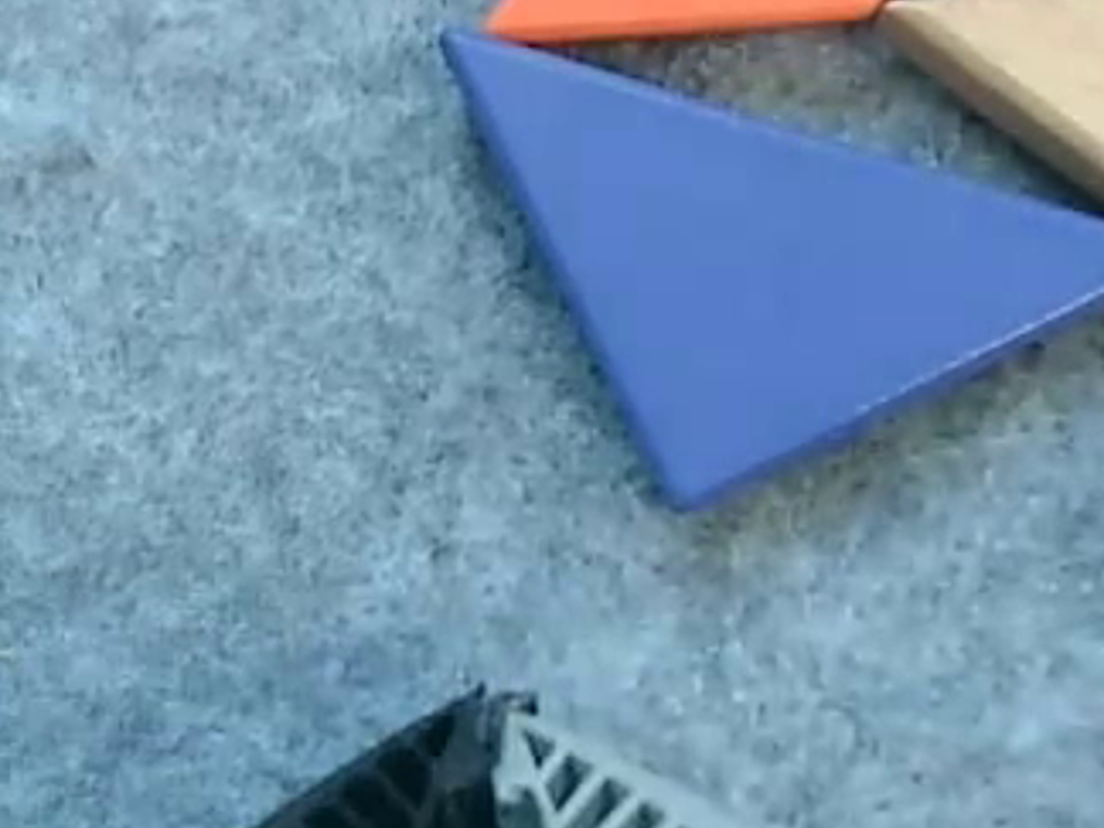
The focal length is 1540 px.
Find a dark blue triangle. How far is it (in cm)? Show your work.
Location: (805, 257)
Edge pixels: (706, 503), (815, 137)
Size in the image = sqrt((815 - 706)**2 + (503 - 137)**2) = 382 px
Actual size ~ 3.1 cm
Depth = focal length * actual size / size in the image = 1540 * 3.1 / 382 = 12.5 cm
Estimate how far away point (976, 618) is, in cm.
13.1
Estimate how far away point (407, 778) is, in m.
0.118
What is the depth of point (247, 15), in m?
0.143
